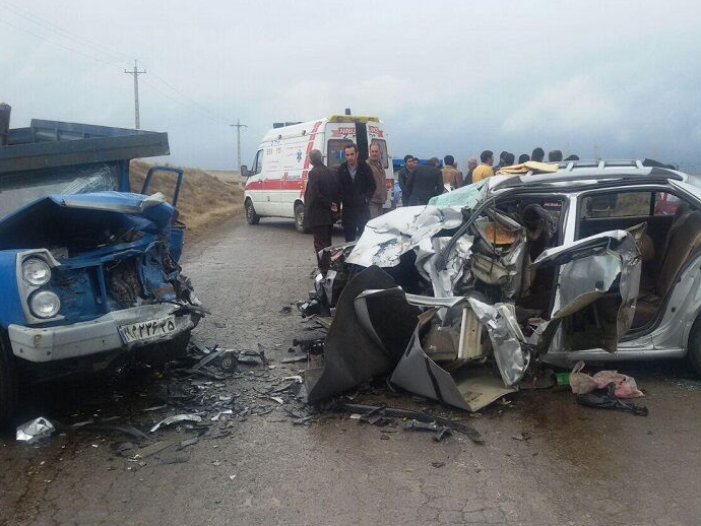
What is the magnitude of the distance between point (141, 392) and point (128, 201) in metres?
1.50

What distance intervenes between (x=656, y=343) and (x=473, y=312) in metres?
1.42

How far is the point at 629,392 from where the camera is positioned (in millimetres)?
4681

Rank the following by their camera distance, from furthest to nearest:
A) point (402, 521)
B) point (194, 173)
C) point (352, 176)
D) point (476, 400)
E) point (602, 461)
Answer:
point (194, 173) > point (352, 176) > point (476, 400) > point (602, 461) > point (402, 521)

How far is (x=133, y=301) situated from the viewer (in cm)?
489

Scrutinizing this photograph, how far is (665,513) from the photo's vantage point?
322cm

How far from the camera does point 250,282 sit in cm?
973

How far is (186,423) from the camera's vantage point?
4.53 metres

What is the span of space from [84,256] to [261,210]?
46.3 feet

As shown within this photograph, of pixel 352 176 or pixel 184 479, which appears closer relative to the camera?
pixel 184 479

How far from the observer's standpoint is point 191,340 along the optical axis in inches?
253

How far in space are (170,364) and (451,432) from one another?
2.74 m

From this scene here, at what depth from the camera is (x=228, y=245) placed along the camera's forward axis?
15094 millimetres

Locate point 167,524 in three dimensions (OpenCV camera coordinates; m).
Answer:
(-0.92, 1.31, 3.28)

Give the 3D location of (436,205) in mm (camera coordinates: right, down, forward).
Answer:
(803, -536, 6049)

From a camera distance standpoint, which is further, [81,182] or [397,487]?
[81,182]

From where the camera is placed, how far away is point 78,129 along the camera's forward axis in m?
7.62

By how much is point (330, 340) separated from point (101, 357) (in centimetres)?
156

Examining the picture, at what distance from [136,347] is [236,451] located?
41.1 inches

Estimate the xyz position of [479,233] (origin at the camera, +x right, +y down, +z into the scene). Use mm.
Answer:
(1086, -253, 5456)

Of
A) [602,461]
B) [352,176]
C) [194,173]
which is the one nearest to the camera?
[602,461]

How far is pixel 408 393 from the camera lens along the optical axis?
4.92 m
